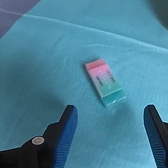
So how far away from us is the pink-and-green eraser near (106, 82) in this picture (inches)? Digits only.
5.9
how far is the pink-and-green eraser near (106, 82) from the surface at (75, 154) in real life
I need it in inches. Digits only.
2.7
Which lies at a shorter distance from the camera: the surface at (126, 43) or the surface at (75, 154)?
surface at (75, 154)
